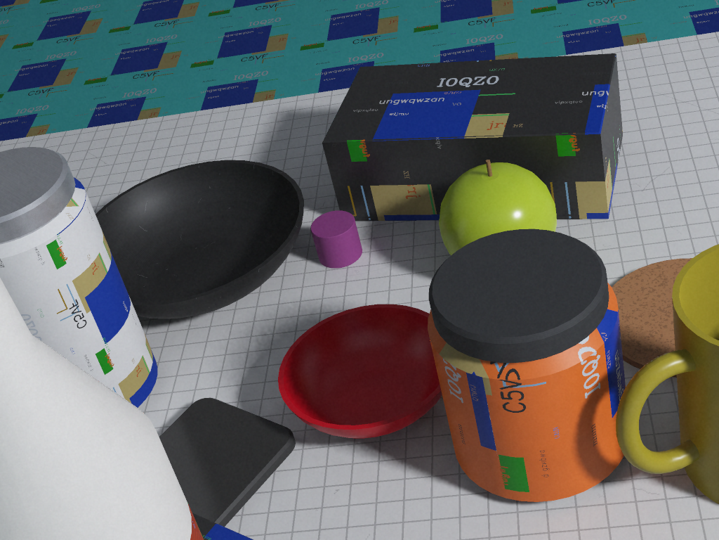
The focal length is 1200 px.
The estimated distance from the box at pixel (x=472, y=122) to the bowl at pixel (x=362, y=372) is 17.7 centimeters.
Out of the jar at pixel (x=529, y=363) and the box at pixel (x=472, y=122), the one further from the camera is the box.
distance from the point at (x=473, y=221) to the jar at pixel (x=529, y=363) is roughly 17.1 centimeters
Between the point at (x=439, y=73) and the point at (x=536, y=343), the one closer to the camera is the point at (x=536, y=343).
The estimated distance from the point at (x=536, y=343) to the point at (x=339, y=375) is 18.1 centimeters.
